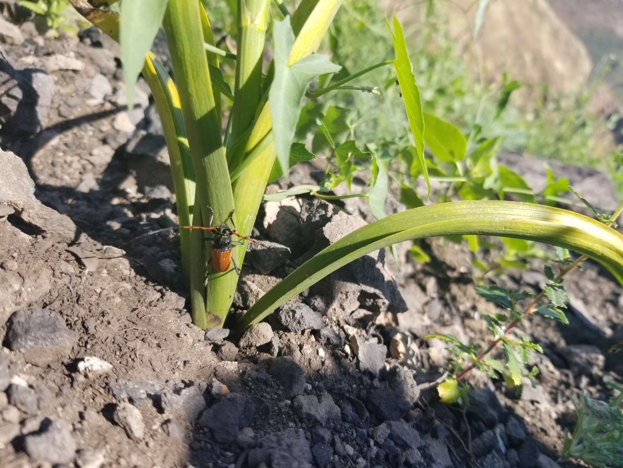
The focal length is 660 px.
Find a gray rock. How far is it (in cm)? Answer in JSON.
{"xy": [357, 273], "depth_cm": 28.6}
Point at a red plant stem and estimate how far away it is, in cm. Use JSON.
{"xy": [520, 319], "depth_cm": 28.1}
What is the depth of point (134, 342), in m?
0.236
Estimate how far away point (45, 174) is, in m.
0.303
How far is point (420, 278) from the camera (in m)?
0.361
